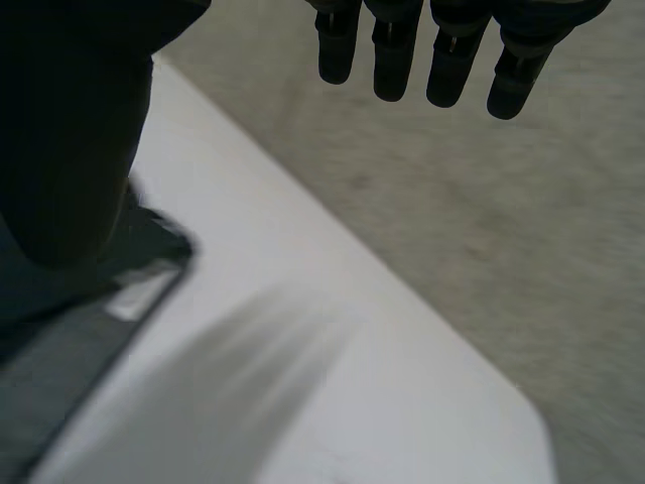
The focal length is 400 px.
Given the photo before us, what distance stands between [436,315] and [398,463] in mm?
297

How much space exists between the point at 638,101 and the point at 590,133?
54mm

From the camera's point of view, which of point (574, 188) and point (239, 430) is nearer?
point (239, 430)

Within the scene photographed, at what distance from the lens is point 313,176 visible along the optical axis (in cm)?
66.1

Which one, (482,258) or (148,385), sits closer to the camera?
(148,385)

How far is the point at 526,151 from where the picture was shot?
0.52m

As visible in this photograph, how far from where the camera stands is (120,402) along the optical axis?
0.22m

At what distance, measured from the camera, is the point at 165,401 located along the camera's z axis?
24.0cm

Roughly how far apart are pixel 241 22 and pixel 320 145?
0.25 m

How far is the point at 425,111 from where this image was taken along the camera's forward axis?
56.1 cm

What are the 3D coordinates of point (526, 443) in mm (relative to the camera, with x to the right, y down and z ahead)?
(256, 252, 485)

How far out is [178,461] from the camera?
0.723 ft

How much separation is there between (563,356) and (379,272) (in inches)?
11.06

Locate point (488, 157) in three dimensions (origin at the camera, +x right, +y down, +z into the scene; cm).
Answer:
(23.1, -11.0, 53.9)

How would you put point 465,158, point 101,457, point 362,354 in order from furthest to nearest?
point 465,158 → point 362,354 → point 101,457

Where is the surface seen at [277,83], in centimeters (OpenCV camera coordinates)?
(-6.8, -25.7, 65.4)

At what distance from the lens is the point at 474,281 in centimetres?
58.5

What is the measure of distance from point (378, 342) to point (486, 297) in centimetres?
23.8

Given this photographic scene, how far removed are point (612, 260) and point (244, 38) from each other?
2.089 ft

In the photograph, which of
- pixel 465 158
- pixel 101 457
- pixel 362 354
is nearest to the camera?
pixel 101 457

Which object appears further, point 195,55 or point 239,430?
point 195,55

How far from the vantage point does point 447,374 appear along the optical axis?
47.8 centimetres

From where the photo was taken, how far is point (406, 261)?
625mm
